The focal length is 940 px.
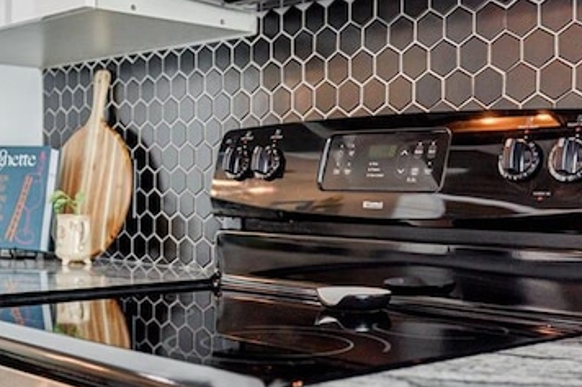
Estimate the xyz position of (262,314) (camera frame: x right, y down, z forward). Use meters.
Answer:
(-0.04, 0.16, 1.26)

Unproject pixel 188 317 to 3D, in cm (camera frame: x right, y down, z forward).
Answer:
(-13, 16, 122)

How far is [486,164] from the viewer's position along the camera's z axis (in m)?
1.23

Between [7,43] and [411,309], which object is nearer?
[411,309]

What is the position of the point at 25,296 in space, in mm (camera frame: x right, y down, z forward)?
(-406, 157, 1418)

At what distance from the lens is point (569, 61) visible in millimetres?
1309

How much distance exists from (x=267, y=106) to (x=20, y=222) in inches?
28.1

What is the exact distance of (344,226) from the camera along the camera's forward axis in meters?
1.40

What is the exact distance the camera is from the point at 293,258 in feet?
4.80

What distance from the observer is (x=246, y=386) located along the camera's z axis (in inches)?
30.0

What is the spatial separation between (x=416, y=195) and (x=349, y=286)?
170mm

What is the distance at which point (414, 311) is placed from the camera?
1280 mm

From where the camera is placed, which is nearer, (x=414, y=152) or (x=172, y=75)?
(x=414, y=152)

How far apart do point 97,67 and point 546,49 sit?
1174 mm

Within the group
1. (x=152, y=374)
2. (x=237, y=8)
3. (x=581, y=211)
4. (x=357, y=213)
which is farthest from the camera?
(x=237, y=8)

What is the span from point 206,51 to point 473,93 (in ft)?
2.17

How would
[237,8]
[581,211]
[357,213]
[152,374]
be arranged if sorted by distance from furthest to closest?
[237,8] → [357,213] → [581,211] → [152,374]

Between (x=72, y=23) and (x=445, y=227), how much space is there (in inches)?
33.4

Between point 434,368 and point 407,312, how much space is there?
16.9 inches

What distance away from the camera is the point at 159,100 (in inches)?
78.9

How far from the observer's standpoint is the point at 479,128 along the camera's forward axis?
49.5 inches

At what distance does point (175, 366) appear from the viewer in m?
0.84

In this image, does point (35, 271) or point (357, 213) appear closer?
point (357, 213)
